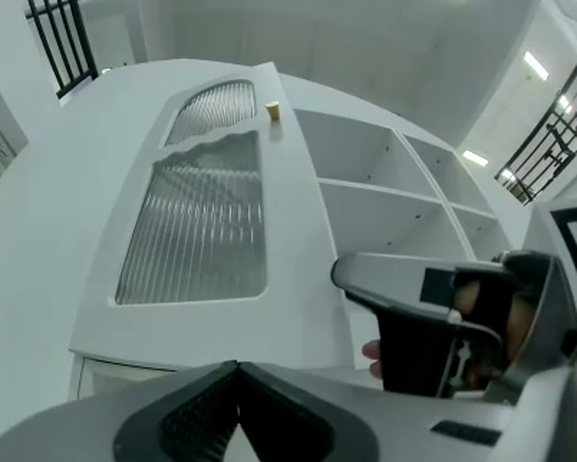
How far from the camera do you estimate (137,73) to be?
54.11 inches

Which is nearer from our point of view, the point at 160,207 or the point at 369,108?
the point at 160,207

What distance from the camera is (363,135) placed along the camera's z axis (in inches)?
26.82

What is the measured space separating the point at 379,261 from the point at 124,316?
9.17 inches

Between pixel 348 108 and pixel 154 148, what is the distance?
1.37 m

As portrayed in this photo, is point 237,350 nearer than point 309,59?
Yes

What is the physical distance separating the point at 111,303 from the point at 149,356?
8.3cm

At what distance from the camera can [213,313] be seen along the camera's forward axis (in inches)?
6.78

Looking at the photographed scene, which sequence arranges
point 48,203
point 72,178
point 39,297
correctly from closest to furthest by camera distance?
point 39,297, point 48,203, point 72,178

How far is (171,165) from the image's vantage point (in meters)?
0.33

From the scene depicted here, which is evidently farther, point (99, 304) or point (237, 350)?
point (99, 304)

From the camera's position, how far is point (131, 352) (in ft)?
0.49

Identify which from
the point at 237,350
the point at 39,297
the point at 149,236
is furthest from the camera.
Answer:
the point at 39,297

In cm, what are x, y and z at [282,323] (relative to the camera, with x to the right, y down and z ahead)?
(-0.3, 7.9, 17.6)

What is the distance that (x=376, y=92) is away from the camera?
4.30m

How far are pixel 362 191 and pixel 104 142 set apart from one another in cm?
109.8

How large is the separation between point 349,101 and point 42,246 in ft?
6.23

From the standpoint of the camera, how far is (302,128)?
0.64 metres

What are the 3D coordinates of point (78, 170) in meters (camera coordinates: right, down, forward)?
(-0.862, -0.290, 0.637)

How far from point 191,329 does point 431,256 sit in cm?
56.7

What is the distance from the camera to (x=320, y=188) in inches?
16.87

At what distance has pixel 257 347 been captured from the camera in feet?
0.52

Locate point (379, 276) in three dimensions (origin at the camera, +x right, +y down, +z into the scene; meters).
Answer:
(0.053, 0.025, 0.124)
